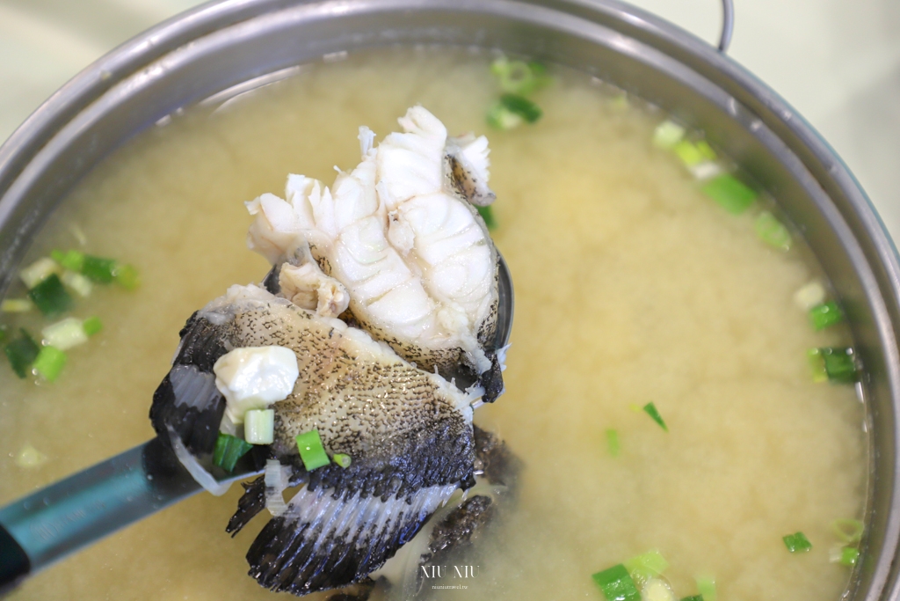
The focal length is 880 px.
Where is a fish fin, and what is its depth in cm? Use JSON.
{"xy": [337, 538], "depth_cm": 17.3}
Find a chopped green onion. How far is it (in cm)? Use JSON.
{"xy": [519, 76], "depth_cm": 25.7}
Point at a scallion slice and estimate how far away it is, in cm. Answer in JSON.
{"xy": [729, 193], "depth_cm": 24.1}
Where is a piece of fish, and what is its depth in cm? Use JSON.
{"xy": [402, 241], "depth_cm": 18.1}
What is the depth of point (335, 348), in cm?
17.2
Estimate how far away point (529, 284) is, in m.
0.232
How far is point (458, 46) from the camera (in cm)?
26.0
